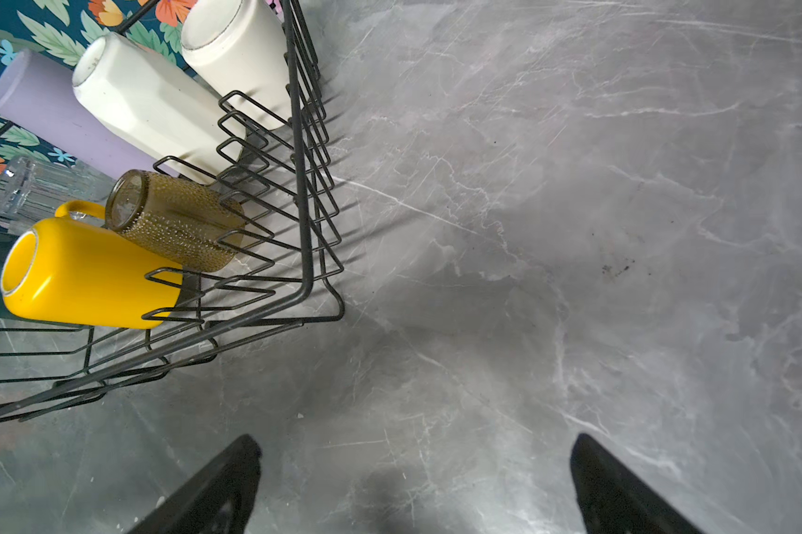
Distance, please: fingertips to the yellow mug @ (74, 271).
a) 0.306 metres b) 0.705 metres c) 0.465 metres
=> a
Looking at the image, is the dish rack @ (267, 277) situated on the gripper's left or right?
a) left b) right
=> a
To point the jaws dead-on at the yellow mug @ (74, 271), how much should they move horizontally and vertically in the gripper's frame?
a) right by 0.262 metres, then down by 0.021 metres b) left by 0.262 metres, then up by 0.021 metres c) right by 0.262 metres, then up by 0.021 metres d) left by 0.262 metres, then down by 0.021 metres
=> d
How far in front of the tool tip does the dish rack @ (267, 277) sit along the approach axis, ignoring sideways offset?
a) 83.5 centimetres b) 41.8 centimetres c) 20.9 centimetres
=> c
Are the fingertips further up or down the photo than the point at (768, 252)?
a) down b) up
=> a
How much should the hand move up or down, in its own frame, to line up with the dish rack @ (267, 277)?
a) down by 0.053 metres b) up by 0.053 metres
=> a
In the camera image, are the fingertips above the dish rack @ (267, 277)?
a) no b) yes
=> a
